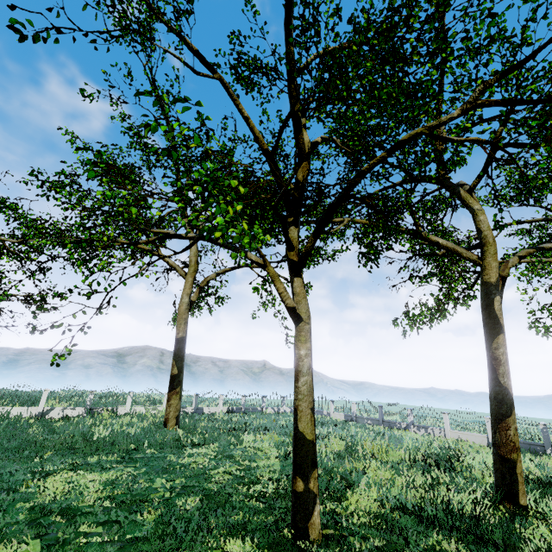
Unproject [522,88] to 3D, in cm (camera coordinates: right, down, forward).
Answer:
(992, -756, 1112)

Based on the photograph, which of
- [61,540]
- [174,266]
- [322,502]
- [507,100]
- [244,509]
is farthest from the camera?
[174,266]

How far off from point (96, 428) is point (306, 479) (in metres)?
15.2

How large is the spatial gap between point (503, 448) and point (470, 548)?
15.3 ft

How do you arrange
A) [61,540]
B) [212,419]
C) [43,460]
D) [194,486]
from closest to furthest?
[61,540] < [194,486] < [43,460] < [212,419]

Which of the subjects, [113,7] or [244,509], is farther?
[244,509]

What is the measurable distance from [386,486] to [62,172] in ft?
83.1

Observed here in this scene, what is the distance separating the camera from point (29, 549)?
19.9 ft

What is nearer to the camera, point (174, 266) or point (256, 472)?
point (256, 472)

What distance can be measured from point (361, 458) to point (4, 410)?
84.6 ft

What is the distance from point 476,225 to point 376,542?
13.6m

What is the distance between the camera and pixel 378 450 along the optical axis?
1655cm

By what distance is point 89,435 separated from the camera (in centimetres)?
1650

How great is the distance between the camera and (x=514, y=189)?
2773 cm

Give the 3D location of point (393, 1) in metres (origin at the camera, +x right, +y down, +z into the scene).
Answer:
(2.86, -6.68, 6.71)

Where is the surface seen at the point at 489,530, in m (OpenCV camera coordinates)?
(6.06, 7.21, 7.83)

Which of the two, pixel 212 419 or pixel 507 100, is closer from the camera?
pixel 507 100

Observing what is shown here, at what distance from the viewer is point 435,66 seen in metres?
10.4

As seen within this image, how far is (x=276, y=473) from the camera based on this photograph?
1187 cm

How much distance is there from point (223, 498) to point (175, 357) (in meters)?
13.3

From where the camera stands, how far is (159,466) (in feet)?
40.9

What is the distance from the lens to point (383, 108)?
1406 cm

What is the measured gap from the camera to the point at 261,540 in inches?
277
